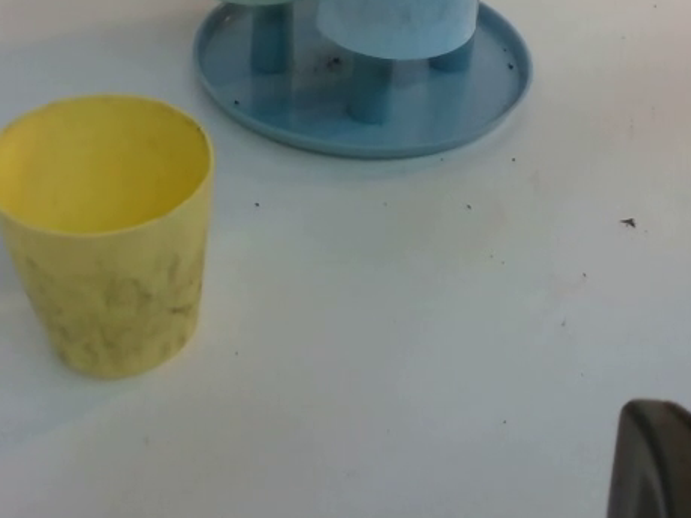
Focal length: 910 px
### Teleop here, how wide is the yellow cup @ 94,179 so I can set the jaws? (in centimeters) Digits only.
6.6

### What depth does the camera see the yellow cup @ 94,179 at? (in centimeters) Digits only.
33.8

